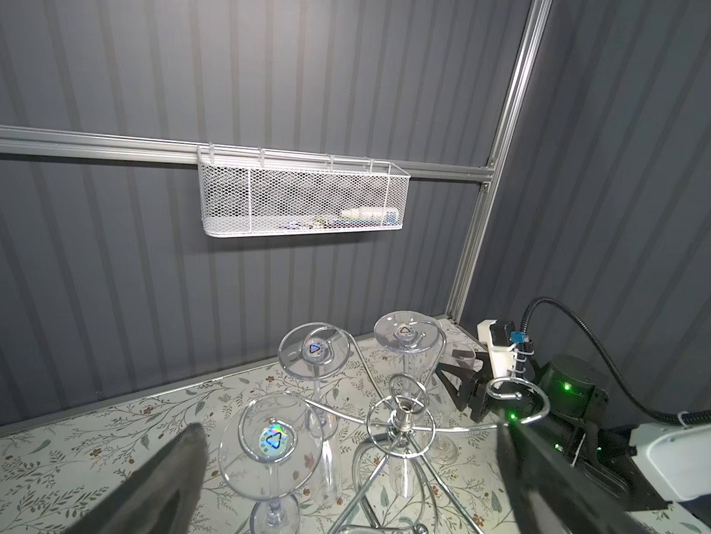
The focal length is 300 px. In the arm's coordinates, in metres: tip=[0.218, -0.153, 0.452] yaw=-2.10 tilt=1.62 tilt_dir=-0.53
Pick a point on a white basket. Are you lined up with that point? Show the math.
White basket: at (268, 192)
Going straight down, the gripper lands: below the picture
Error right in the picture: about -0.129 m
Error up in the picture: about 0.427 m
Picture right, in the arm's axes = (cos(yaw), sin(yaw)) = (cos(-2.10), sin(-2.10)) = (-0.505, -0.863)
Picture up, in the arm's axes = (-sin(yaw), cos(yaw)) = (0.863, -0.505)
Move = error right * picture right + error up * picture up = -0.129 * (-0.505, -0.863) + 0.427 * (0.863, -0.505) = (0.434, -0.104) m
New position = tip + move = (0.218, -0.153) + (0.434, -0.104) = (0.652, -0.257) m
Length of the move = sqrt(0.434^2 + (-0.104)^2) = 0.446 m
Lined up (within 0.02 m)? 0.446 >= 0.02, so no
